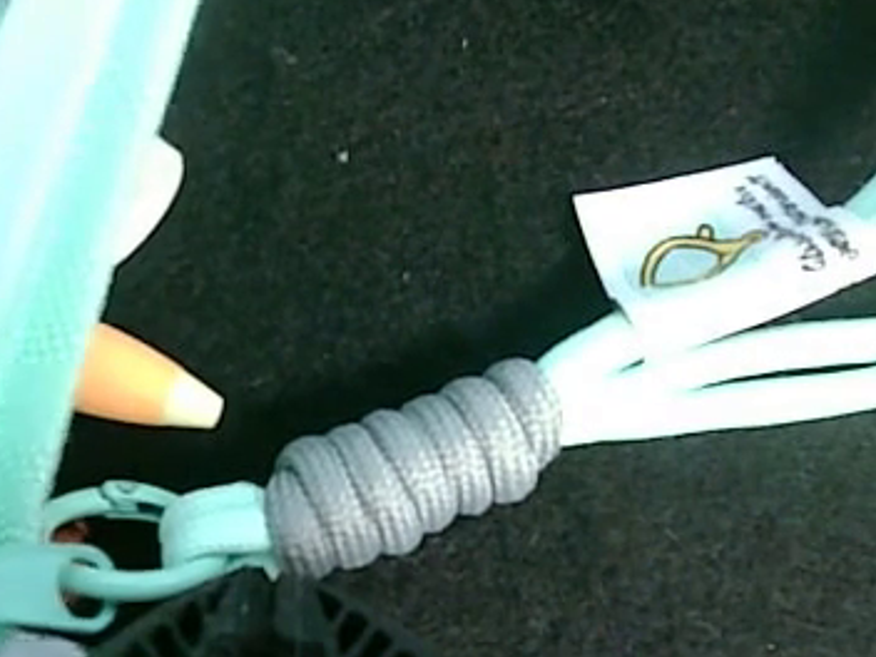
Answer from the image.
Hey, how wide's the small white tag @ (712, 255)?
That'd be about 3.4 cm.
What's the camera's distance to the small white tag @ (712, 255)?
Somewhere near 16.2 cm.
